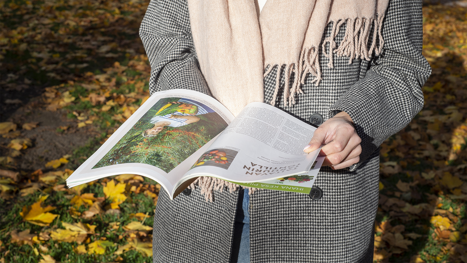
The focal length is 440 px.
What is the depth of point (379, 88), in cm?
75.7
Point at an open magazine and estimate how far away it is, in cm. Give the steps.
Position in the image: (206, 145)
Opposite edges: (68, 177), (318, 149)
Span in pixels = √((318 - 68)² + (177 - 149)²) = 252 px
Physical span ≈ 38.0 cm
Distance = focal length × physical span / span in pixels = 440 × 38.0 / 252 = 66.3 cm
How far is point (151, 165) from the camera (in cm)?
63.8
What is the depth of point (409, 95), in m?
0.768
